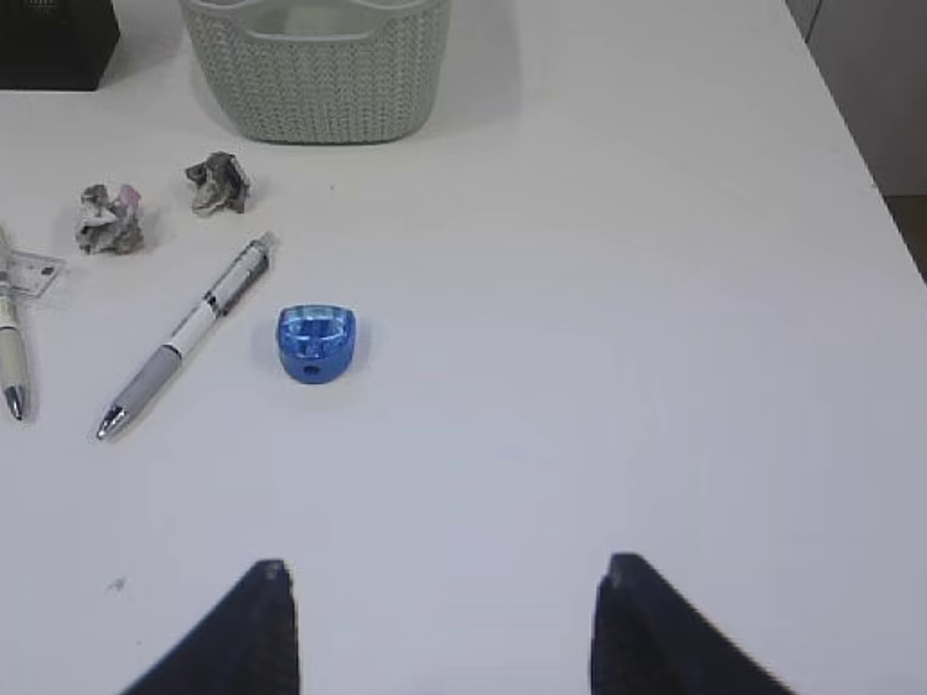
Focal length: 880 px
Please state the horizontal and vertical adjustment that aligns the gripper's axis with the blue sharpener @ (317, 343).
The sideways and vertical offset from the gripper's axis to the blue sharpener @ (317, 343) is 5.3 cm to the left and 7.6 cm down.
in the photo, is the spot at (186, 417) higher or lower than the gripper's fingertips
The spot at (186, 417) is higher in the photo.
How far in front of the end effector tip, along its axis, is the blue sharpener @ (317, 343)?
The fingertips would draw even with the blue sharpener @ (317, 343) after a forward move of 29.1 cm.
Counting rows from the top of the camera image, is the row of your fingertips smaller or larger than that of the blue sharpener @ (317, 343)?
The row number is larger for the fingertips.
